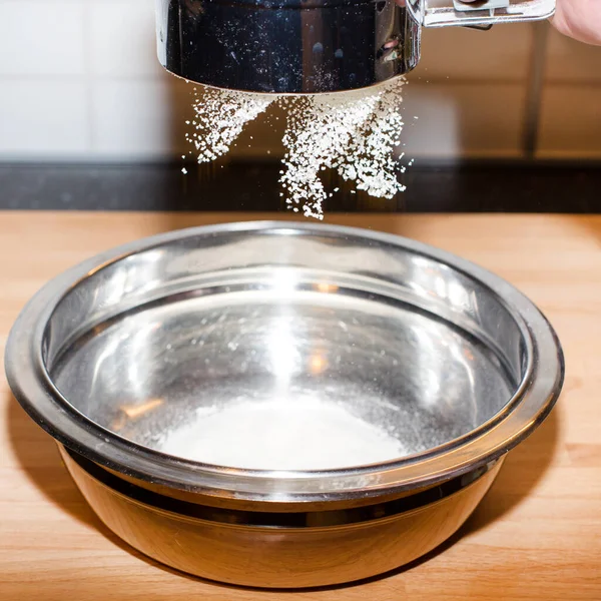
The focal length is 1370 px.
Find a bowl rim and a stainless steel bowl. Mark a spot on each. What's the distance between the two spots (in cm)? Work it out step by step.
Bowl rim: at (281, 481), depth: about 52.6 cm
Stainless steel bowl: at (298, 363), depth: about 74.1 cm
Difference in the image plane: about 3.6 cm
Depth difference = 74.1 - 52.6 = 21.5 cm
Distance = sqrt(difference in the image plane^2 + depth difference^2) = sqrt(3.6^2 + 21.5^2) = 21.8 cm
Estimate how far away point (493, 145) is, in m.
1.00
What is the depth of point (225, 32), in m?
0.52
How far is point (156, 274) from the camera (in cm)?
71.7
